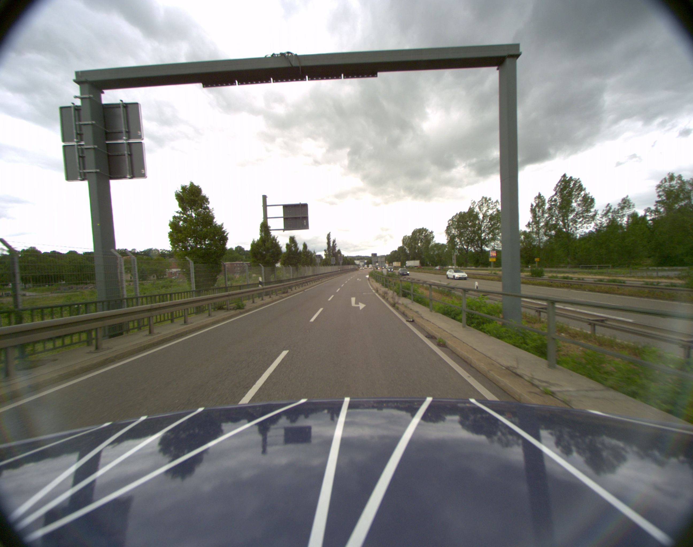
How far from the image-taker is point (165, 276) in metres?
8.14

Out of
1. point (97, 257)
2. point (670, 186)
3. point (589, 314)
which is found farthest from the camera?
point (670, 186)

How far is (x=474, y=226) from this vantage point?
3005 inches

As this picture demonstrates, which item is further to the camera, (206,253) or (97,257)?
(206,253)

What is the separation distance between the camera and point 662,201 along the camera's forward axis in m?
37.3

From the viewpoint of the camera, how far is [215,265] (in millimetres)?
11137

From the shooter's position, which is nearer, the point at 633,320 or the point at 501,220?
the point at 501,220

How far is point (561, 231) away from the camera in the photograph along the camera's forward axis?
1931 inches

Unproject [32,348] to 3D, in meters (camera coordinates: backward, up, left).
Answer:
(-3.95, -1.18, 5.11)

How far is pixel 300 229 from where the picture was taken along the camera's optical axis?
74.9 ft

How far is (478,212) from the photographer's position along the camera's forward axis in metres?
76.6

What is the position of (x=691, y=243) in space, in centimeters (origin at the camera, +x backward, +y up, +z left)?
(-3367, 454, -4756)

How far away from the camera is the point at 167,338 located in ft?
21.5

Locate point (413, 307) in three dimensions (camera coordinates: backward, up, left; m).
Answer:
(-10.83, -1.37, -2.91)

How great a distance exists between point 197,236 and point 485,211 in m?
86.5

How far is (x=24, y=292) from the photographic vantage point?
4.63 metres

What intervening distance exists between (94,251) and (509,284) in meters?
11.0

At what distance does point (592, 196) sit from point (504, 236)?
2329 inches

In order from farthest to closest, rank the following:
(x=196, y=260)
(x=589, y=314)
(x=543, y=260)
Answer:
1. (x=543, y=260)
2. (x=589, y=314)
3. (x=196, y=260)

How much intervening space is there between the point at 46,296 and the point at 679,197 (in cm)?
5989

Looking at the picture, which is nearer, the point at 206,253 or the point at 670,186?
the point at 206,253

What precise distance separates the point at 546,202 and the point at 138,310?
240ft

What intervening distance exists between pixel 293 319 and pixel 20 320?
20.7 feet
